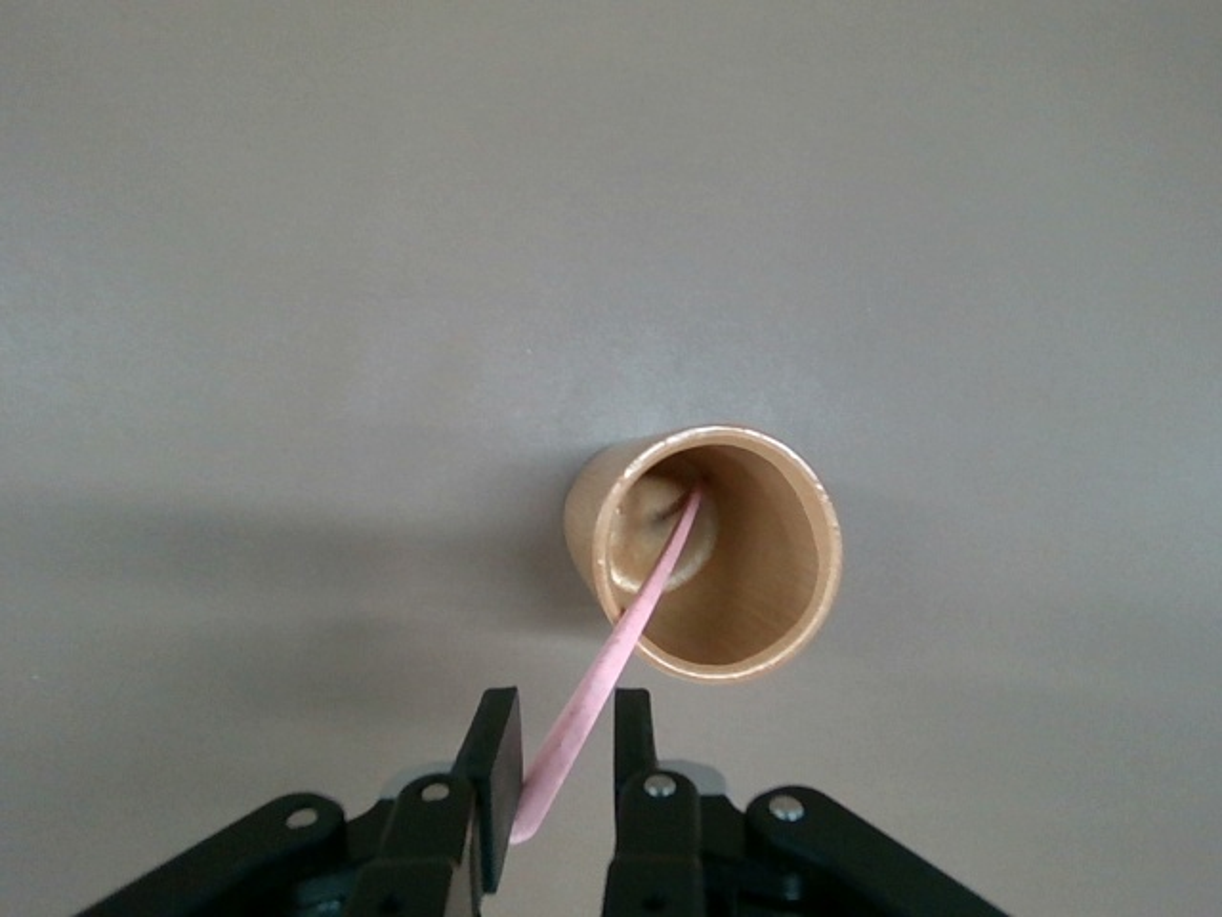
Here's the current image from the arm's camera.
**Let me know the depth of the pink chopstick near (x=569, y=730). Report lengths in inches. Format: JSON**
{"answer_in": 6}

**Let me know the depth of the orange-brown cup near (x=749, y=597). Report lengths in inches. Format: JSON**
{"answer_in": 11}

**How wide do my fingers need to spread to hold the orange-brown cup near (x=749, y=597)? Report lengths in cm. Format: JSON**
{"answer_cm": 8}

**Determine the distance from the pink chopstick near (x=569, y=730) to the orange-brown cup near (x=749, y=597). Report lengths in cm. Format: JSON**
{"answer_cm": 13}

